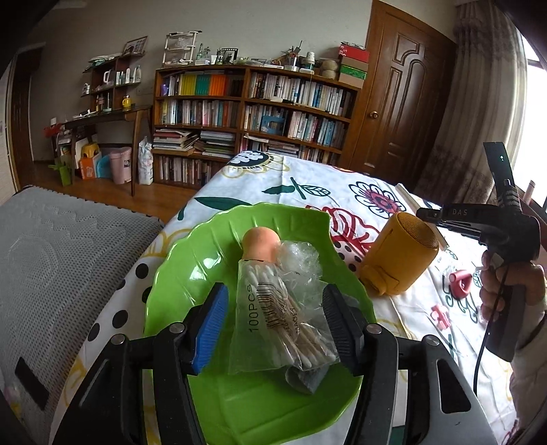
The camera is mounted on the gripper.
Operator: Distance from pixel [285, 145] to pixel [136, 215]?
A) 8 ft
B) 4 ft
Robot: B
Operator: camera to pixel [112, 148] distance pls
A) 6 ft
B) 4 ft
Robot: A
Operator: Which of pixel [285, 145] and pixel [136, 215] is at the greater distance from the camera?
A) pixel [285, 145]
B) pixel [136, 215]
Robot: A
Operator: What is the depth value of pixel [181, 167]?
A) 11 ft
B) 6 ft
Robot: B
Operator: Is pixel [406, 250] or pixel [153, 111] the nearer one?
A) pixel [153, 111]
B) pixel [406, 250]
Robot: B
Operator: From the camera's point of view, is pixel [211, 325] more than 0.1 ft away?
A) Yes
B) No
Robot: A
